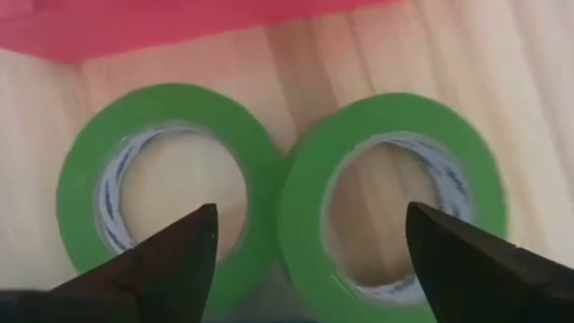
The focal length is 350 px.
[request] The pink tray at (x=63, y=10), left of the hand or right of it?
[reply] Left
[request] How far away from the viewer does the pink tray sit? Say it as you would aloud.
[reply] One hundred fifty-four millimetres
